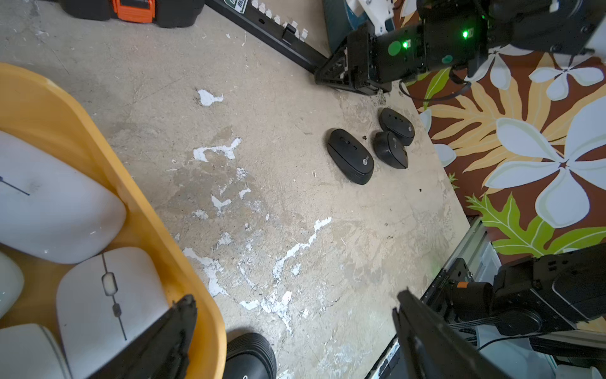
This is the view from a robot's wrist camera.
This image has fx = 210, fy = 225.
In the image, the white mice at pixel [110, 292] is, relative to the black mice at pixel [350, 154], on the left.
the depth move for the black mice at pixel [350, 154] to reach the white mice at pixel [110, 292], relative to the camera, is closer
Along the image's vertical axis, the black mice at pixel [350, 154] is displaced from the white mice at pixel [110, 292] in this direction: up.
